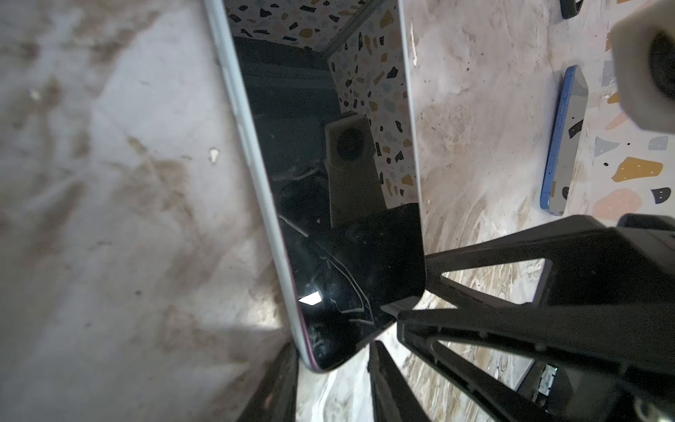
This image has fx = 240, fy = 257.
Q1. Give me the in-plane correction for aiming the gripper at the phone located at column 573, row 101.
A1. right 265mm / up 81mm

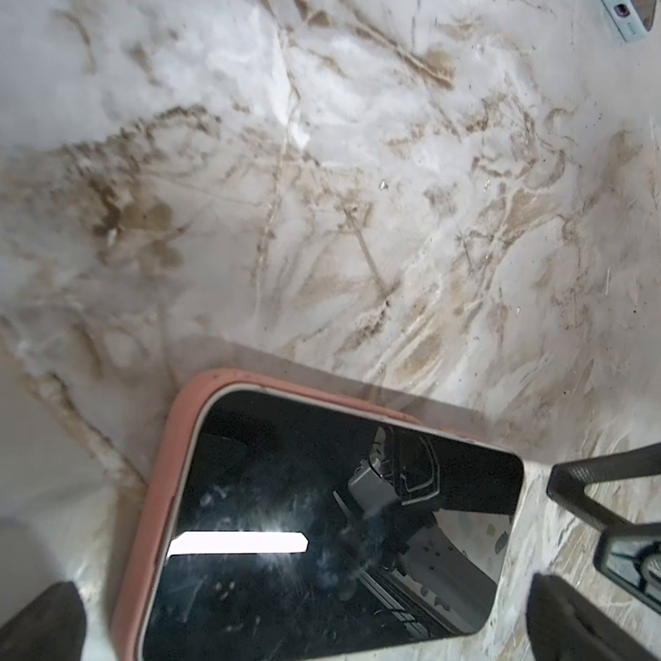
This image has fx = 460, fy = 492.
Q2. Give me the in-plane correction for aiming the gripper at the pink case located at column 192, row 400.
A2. left 26mm / up 29mm

